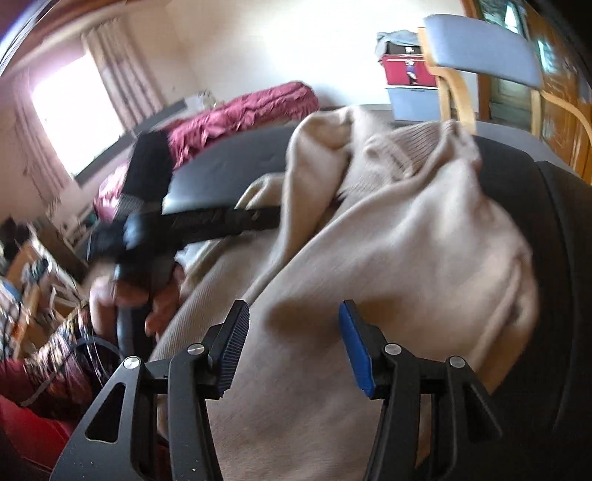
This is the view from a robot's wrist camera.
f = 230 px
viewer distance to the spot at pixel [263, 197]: 259 millimetres.
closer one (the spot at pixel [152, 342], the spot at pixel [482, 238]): The spot at pixel [482, 238].
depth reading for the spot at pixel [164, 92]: 2290 millimetres.
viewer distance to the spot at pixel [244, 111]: 1192 millimetres.
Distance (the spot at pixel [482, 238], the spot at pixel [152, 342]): 274 millimetres.
